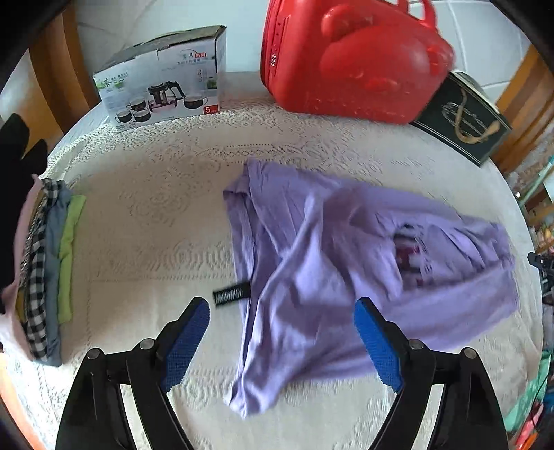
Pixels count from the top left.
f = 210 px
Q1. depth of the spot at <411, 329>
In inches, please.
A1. 7.2 inches.

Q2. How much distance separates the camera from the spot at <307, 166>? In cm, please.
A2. 26.2 centimeters.

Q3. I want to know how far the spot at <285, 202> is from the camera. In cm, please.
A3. 23.4 centimeters.

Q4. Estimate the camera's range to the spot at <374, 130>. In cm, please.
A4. 32.6 centimeters.

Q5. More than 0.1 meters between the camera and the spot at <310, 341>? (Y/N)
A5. Y.

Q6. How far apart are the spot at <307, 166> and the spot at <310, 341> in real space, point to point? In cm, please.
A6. 20.4 centimeters.

